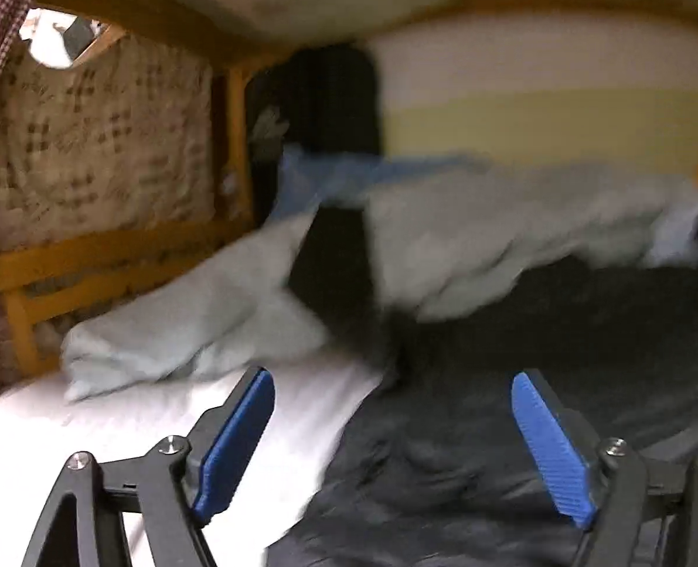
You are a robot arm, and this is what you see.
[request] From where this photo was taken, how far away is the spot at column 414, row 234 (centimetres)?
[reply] 69.4
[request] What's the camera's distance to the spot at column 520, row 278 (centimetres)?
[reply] 58.2
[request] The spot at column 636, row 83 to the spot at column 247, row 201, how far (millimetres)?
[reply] 1461
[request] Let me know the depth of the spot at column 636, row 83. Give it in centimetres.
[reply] 77.0
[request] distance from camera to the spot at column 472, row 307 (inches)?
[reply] 24.4
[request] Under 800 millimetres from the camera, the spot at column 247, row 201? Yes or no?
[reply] No.
